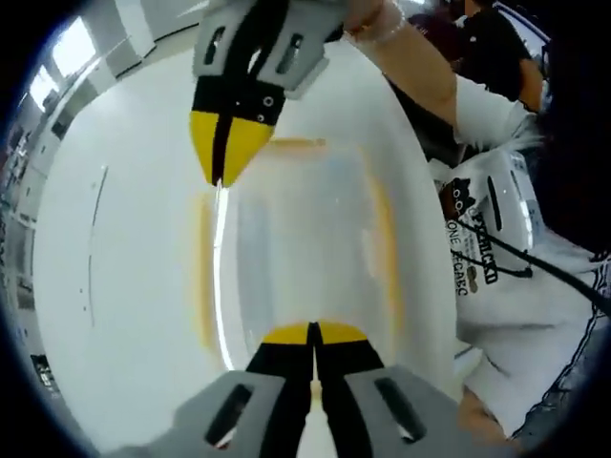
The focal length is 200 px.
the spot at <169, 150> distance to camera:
24.2 cm
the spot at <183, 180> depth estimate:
23.0 cm
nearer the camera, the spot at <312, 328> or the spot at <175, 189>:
the spot at <312, 328>
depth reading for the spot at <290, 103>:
27.7 cm
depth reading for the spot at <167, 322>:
18.1 cm
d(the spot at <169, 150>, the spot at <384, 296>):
36.8 cm
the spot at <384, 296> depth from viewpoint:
21.2 cm
